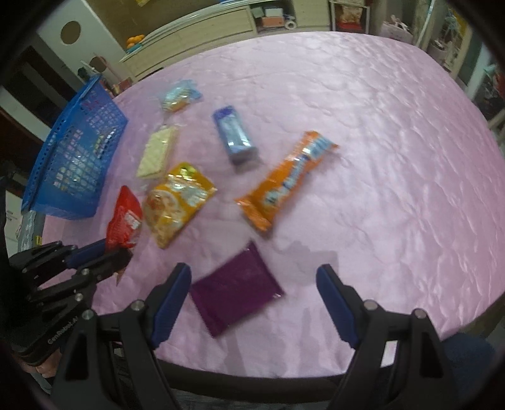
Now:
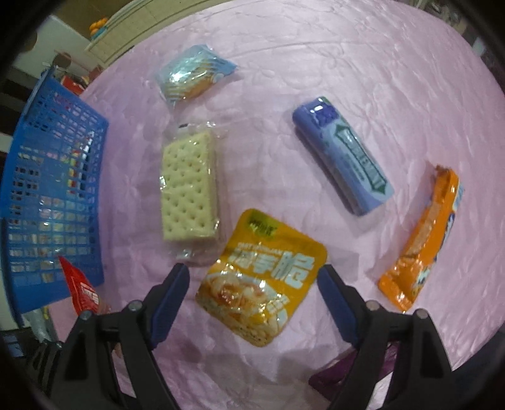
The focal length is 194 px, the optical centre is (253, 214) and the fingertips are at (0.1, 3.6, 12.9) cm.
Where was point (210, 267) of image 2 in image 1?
[154, 189]
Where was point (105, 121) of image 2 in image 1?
[126, 120]
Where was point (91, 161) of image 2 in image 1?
[110, 143]
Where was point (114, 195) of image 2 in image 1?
[120, 161]
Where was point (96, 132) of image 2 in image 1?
[119, 126]
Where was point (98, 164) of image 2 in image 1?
[115, 145]
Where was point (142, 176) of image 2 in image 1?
[139, 151]
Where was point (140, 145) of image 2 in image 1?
[142, 135]
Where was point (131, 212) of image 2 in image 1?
[126, 168]
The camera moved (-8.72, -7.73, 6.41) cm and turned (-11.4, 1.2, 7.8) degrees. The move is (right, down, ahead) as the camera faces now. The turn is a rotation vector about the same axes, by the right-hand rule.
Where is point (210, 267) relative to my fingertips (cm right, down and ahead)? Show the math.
Same point in image 1: (154, 189)
Lens distortion: noticeable, but triangulation still works here
With the camera's turn undone = (154, 189) rotated by (11.4, -1.2, -7.8) degrees = (139, 163)
Shift in y = 163 - 267 = -104 px
Pixels from centre = 163 - 214 = -51 px
Depth = (focal length × move down - pixels from centre × move ahead) / shift = (194 × (-7.73) - (-51) × 6.41) / (-104) = (-1499.62 - (-326.91)) / (-104) = -1172.71 / (-104) = 11.3 cm
Right of the camera ≈ -2.6 cm
Down from the camera ≈ 3.2 cm
Offset = (right, down, depth) - fingertips = (-2.6, 3.2, 11.3) - (0.1, 3.6, 12.9) = (-2.7, -0.4, -1.6) cm
Is that point where the fingertips would close? maybe
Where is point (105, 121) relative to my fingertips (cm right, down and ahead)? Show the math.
Same point in image 1: (126, 120)
Lens distortion: too large to triangulate
Depth by eye ≈ 15.6 cm
Right of the camera ≈ -17.2 cm
Down from the camera ≈ -10.8 cm
Offset = (right, down, depth) - fingertips = (-17.2, -10.8, 15.6) - (0.1, 3.6, 12.9) = (-17.3, -14.4, 2.7) cm
Is that point where the fingertips would close? no
